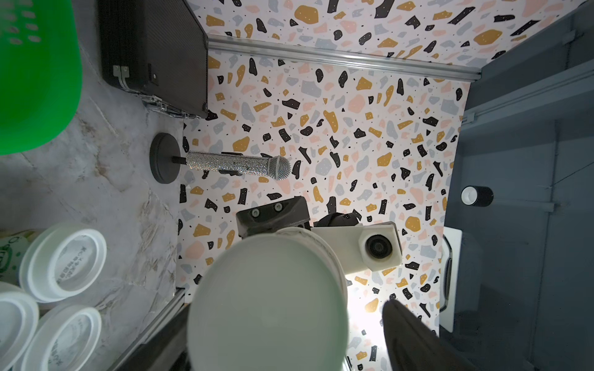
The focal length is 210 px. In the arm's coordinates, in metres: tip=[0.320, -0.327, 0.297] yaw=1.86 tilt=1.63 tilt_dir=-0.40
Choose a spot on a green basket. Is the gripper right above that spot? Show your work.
Green basket: pixel (54, 76)
Spot straight below the gripper: left of the picture
Offset right in the picture: about -0.027 m (measured parallel to the ground, though from here the point appears right of the landing spot)
Offset up in the picture: about -0.154 m
Picture right, in the arm's axes = (cos(yaw), sin(yaw)) = (cos(1.86), sin(1.86)) = (-0.285, 0.958)
Picture up, in the arm's axes = (-sin(yaw), cos(yaw)) = (-0.958, -0.285)
Move = offset right * picture right + offset up * picture up = -0.027 * (-0.285, 0.958) + (-0.154) * (-0.958, -0.285) = (0.155, 0.018) m
Goal = tip + move = (0.320, -0.327) + (0.155, 0.018) = (0.475, -0.309) m
Length of the move = sqrt(0.155^2 + 0.018^2) = 0.156 m
Lined up (within 0.02 m)? 0.156 >= 0.02, so no
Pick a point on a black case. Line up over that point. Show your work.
Black case: pixel (153, 35)
Spot straight below the gripper: left of the picture
Offset right in the picture: about -0.121 m (measured parallel to the ground, though from here the point appears right of the landing spot)
Offset up in the picture: about -0.354 m
Picture right, in the arm's axes = (cos(yaw), sin(yaw)) = (cos(1.86), sin(1.86)) = (-0.285, 0.958)
Picture up, in the arm's axes = (-sin(yaw), cos(yaw)) = (-0.958, -0.285)
Move = offset right * picture right + offset up * picture up = -0.121 * (-0.285, 0.958) + (-0.354) * (-0.958, -0.285) = (0.374, -0.015) m
Goal = tip + move = (0.320, -0.327) + (0.374, -0.015) = (0.694, -0.342) m
Length of the move = sqrt(0.374^2 + (-0.015)^2) = 0.374 m
Lined up before moving (within 0.02 m)? 0.374 >= 0.02, so no
